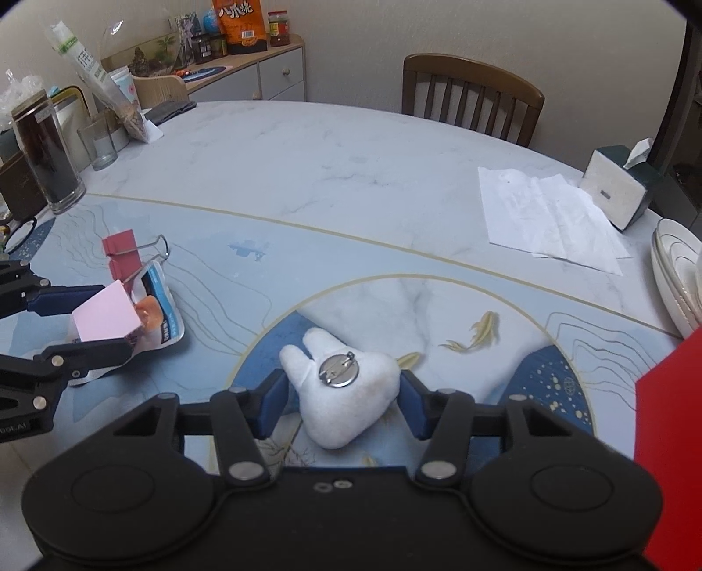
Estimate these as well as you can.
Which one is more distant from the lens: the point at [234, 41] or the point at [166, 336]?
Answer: point at [234, 41]
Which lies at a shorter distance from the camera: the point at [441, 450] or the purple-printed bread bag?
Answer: no purple-printed bread bag in view
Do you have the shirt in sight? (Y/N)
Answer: N
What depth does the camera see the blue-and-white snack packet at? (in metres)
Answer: 0.202
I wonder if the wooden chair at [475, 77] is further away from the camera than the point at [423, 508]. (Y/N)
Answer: Y
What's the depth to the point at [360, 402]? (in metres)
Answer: 0.130
